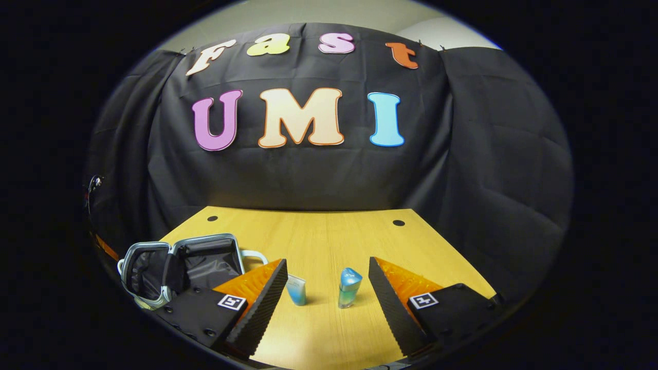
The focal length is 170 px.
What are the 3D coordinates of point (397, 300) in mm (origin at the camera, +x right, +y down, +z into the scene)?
(41, 76, 74)

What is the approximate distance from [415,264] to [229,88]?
3.695 feet

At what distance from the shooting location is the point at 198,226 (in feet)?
1.837

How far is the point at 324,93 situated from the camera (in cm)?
63.2

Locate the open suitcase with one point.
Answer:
(180, 262)

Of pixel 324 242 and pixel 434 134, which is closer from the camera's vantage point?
pixel 324 242

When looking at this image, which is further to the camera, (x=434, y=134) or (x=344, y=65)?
(x=434, y=134)

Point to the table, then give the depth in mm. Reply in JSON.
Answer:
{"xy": [308, 231], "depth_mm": 631}

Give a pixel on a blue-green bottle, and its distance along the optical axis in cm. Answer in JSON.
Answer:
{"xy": [349, 288], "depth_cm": 24.6}

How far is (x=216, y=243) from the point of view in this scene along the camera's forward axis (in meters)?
0.408

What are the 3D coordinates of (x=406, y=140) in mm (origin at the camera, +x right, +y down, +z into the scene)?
(386, -287, 731)

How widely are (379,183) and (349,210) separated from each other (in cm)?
21.1

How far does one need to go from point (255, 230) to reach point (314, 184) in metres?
0.344

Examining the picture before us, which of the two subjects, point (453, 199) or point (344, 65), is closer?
point (344, 65)

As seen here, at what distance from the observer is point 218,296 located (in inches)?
2.38

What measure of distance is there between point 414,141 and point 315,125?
50.0 cm

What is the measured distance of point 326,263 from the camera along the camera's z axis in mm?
461

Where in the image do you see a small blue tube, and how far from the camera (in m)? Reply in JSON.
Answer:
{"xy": [296, 289], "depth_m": 0.259}

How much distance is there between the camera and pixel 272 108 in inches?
24.10

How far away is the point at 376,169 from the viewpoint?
2.479 feet

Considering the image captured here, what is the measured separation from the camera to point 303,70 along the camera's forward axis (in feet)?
1.914
